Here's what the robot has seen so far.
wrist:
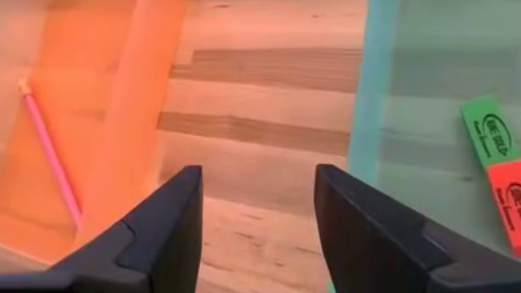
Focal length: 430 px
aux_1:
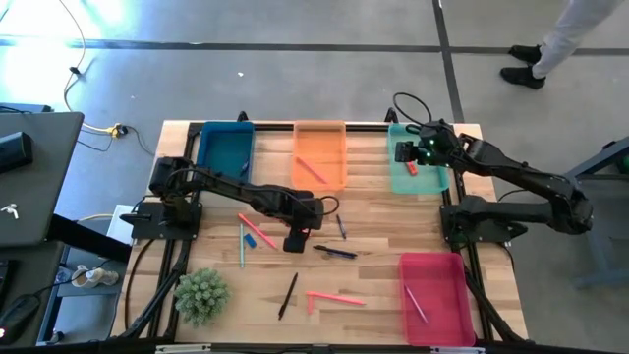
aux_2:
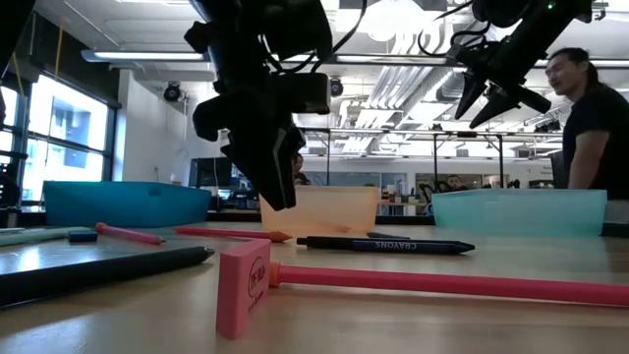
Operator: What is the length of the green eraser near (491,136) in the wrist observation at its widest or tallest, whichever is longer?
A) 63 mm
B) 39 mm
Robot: B) 39 mm
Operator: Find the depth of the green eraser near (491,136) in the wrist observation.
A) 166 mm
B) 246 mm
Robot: B) 246 mm
